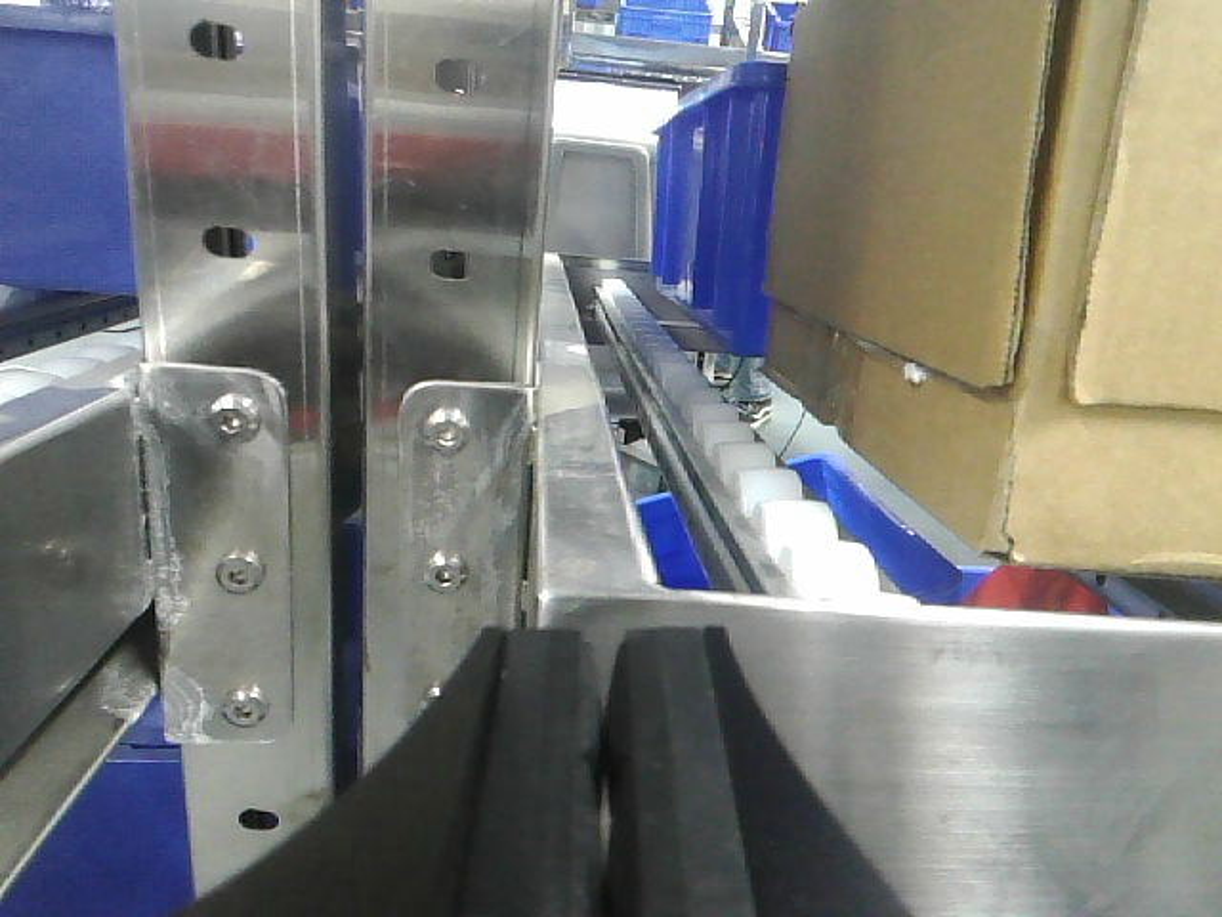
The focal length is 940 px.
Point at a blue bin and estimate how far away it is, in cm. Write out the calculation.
Position in the image: (718, 144)
Edge pixels: (707, 325), (724, 73)
Size in pixels = sqrt((724 - 707)**2 + (325 - 73)**2) = 253 px
True size ~ 18.8 cm
Distance = focal length * true size / size in pixels = 940 * 18.8 / 253 = 69.8 cm
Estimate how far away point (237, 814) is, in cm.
33.2
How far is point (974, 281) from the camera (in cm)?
29.2
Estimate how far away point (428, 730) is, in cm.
8.6
